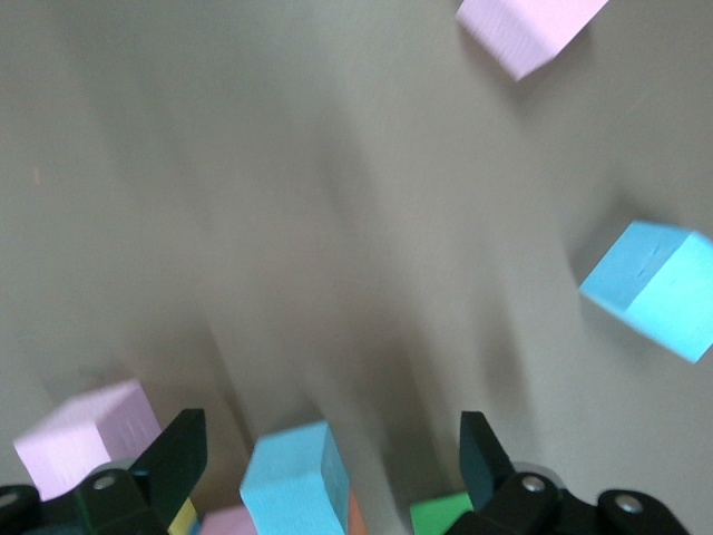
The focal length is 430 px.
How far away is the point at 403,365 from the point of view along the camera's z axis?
332 mm

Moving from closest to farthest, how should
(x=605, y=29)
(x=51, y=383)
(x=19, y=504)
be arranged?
(x=19, y=504)
(x=605, y=29)
(x=51, y=383)

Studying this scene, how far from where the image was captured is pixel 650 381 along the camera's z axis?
1.095ft

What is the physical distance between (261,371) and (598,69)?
0.32 m

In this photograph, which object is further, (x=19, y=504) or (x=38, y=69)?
(x=38, y=69)

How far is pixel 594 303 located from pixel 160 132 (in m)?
0.34

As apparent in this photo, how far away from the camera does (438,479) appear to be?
0.35 m

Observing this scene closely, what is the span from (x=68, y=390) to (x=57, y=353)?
0.104 feet

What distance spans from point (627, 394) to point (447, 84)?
0.895ft

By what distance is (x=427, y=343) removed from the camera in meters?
0.33

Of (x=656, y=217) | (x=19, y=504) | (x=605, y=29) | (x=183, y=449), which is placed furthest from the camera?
(x=656, y=217)

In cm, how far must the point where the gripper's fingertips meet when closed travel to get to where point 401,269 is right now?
17.0

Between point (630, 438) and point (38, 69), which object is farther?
point (630, 438)

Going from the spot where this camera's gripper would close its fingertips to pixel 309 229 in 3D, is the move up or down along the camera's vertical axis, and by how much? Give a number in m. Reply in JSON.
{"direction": "up", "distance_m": 0.093}

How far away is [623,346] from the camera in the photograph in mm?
328

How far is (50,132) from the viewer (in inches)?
11.77

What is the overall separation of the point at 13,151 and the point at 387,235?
0.887 ft

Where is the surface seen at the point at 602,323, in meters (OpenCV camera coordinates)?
(0.183, 0.039, 0.324)

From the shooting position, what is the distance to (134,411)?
32.3 centimetres

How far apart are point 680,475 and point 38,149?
55.2 centimetres

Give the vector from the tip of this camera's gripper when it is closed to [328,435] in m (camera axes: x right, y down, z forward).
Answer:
(-0.014, 0.063, 0.166)

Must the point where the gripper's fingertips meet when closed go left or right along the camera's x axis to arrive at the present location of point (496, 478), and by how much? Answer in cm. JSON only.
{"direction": "right", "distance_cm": 4.7}

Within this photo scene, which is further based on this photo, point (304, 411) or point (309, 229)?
point (304, 411)

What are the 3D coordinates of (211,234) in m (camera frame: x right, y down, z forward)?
(-0.108, -0.027, 0.313)

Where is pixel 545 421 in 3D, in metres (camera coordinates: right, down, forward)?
(0.148, 0.119, 0.342)

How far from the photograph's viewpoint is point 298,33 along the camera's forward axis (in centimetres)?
28.4

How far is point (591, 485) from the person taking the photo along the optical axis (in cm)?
35.4
